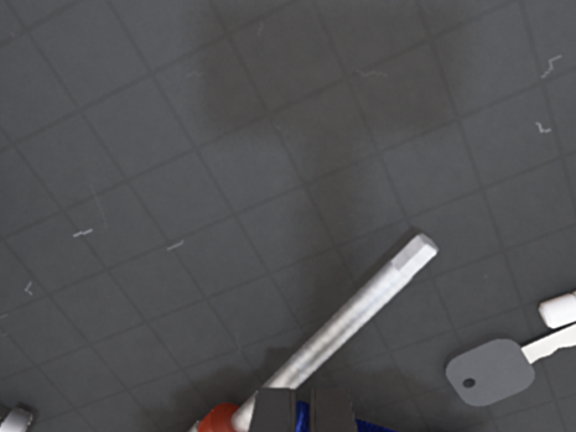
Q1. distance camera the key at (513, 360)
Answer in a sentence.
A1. The image puts the key at (513, 360) at a depth of 15.1 centimetres.

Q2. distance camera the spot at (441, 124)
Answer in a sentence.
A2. The image puts the spot at (441, 124) at a depth of 12.2 centimetres.

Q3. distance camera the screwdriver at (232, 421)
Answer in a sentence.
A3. The image puts the screwdriver at (232, 421) at a depth of 15.4 centimetres.

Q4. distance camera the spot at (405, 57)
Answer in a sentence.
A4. The image puts the spot at (405, 57) at a depth of 11.5 centimetres.

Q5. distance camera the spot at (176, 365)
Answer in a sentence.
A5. The image puts the spot at (176, 365) at a depth of 15.9 centimetres.

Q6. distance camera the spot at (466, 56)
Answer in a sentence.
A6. The image puts the spot at (466, 56) at a depth of 11.5 centimetres.

